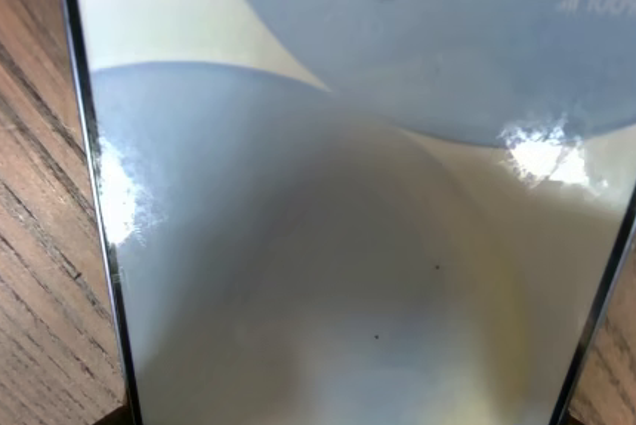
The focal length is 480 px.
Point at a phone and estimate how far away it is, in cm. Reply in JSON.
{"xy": [374, 159], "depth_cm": 6.3}
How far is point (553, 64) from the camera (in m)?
0.058
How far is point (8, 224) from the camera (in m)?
0.077
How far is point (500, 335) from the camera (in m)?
0.074
